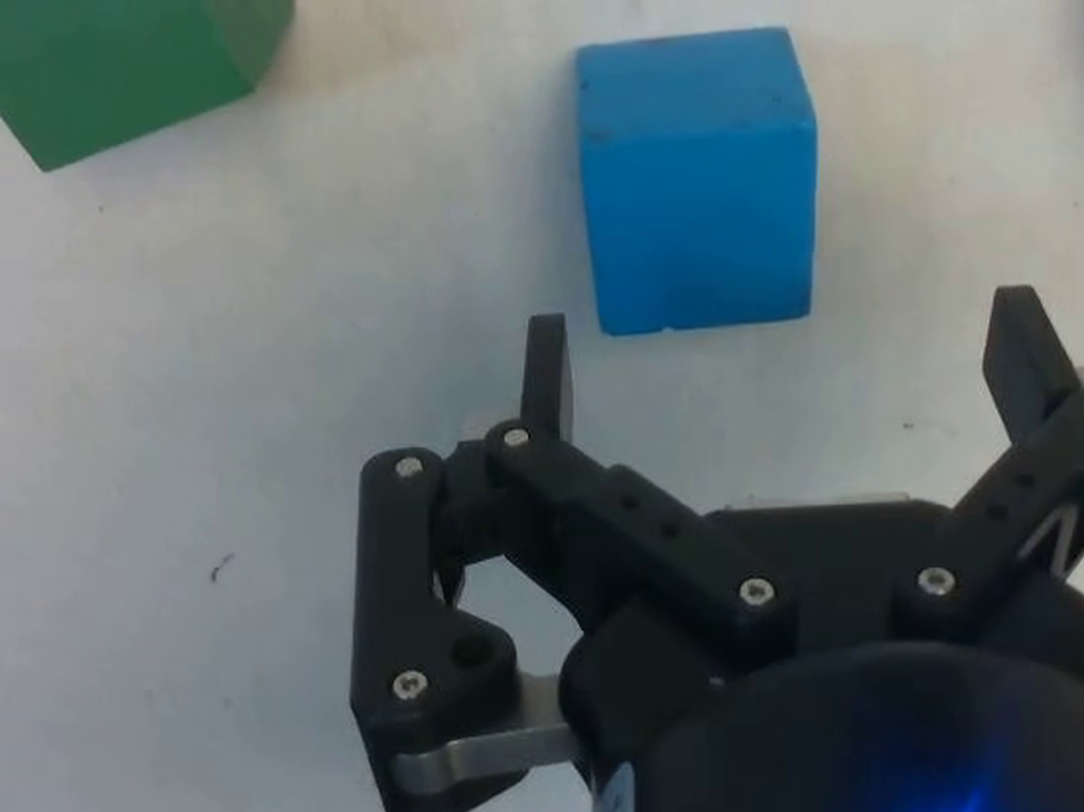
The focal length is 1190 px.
Prompt: How broad is the blue cube, in centimetres?
Response: Something like 5.0 cm.

